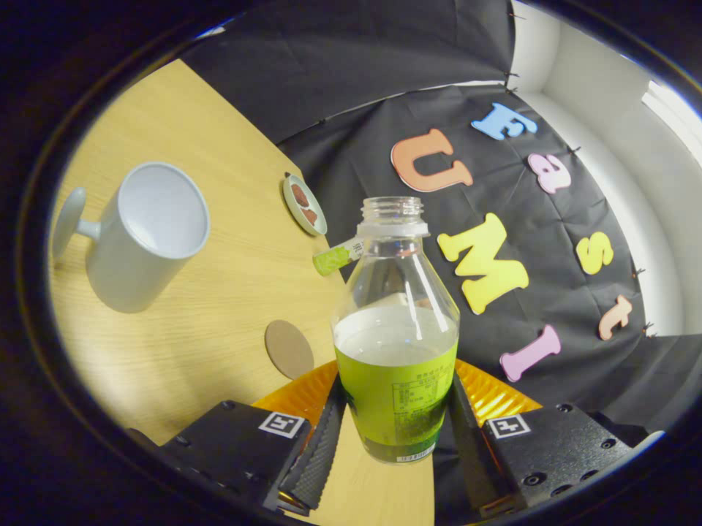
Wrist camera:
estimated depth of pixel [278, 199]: 0.607m
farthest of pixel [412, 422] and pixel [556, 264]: pixel [556, 264]
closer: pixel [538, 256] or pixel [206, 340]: pixel [206, 340]
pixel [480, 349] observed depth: 0.707m
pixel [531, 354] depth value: 0.643m
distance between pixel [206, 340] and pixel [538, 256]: 1.041m
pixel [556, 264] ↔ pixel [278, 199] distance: 1.051m
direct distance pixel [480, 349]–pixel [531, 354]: 0.240m
